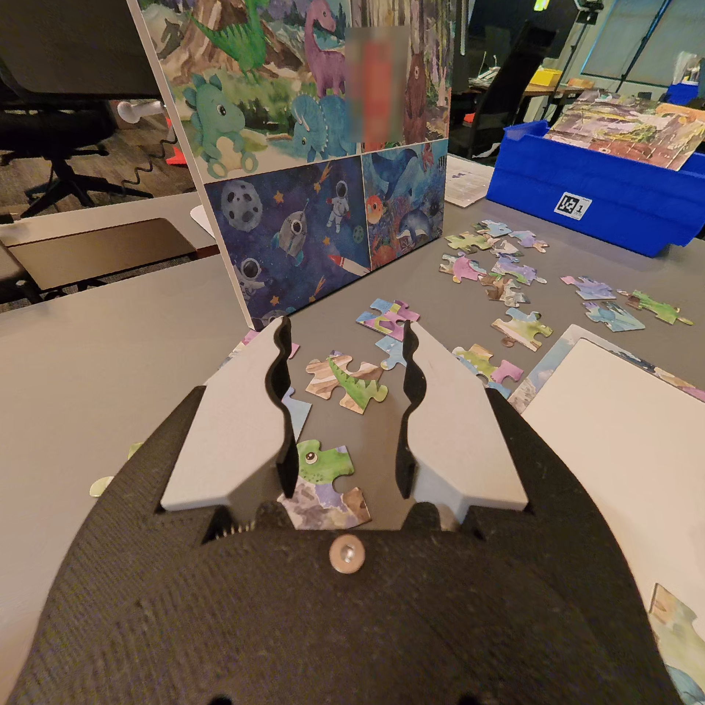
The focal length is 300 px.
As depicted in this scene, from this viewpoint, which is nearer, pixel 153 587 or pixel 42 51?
pixel 153 587

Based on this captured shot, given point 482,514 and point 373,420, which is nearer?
point 482,514

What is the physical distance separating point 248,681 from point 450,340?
258mm

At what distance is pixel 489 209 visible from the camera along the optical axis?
1.645 ft

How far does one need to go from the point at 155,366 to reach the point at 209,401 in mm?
166

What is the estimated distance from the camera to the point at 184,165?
7.914ft

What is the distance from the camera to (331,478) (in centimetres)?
17.5

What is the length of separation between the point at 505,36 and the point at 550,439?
4.010 m

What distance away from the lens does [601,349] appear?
0.279m

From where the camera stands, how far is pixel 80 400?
193 millimetres

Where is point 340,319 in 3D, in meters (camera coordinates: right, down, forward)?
(-0.011, -0.031, 0.274)

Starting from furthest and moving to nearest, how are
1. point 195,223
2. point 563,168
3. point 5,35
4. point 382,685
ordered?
point 563,168 > point 195,223 > point 5,35 > point 382,685

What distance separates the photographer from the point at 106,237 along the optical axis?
32.7 cm

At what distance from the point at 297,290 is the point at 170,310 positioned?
111 millimetres

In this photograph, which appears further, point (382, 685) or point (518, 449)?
point (518, 449)

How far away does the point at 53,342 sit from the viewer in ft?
0.732

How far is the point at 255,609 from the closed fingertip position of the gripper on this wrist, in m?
0.122

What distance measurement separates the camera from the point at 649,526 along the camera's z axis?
17.3 centimetres

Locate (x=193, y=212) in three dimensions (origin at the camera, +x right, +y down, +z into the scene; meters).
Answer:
(-0.206, -0.182, 0.383)

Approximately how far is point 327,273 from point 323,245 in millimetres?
26

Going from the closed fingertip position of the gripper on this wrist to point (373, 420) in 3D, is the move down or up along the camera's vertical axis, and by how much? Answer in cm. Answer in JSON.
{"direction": "down", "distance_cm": 6.2}

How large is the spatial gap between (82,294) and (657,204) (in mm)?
675

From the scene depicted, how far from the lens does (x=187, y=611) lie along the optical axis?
4.3cm

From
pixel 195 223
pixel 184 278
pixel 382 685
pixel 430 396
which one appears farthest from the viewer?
pixel 195 223

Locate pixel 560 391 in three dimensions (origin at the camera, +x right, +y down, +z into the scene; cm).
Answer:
(16.8, 3.2, 23.8)

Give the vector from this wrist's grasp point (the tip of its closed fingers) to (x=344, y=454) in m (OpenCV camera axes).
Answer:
(-0.005, 0.079, 0.033)

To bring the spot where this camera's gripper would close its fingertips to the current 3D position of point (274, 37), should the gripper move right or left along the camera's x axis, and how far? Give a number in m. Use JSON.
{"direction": "left", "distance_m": 0.049}
